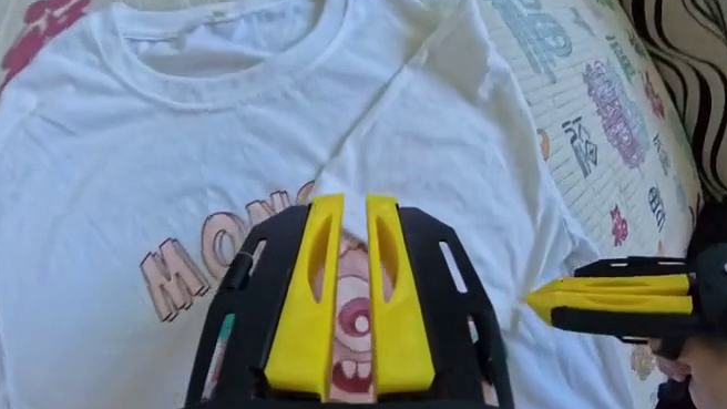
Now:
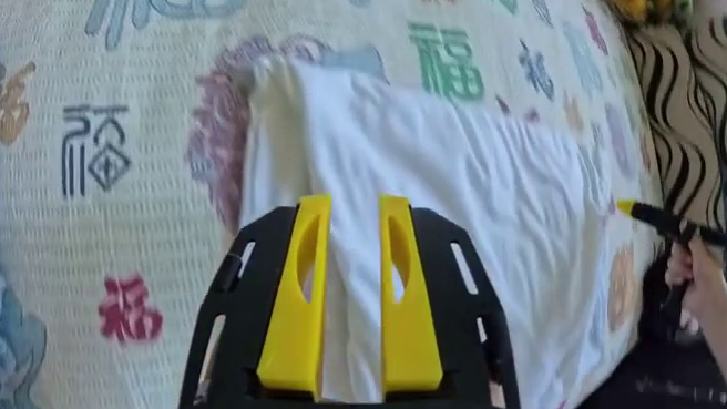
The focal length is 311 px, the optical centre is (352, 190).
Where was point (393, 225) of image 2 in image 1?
moved
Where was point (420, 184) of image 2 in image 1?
out of view
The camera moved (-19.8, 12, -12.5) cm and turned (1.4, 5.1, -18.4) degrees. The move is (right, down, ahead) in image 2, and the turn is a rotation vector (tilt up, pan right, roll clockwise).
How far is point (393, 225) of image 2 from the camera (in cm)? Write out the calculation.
In image 1: it moved, so can't triangulate
Depth by eye ≈ 10.5 cm
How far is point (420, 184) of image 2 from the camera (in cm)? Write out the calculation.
In image 1: out of view, so can't triangulate
Depth by eye ≈ 26.9 cm
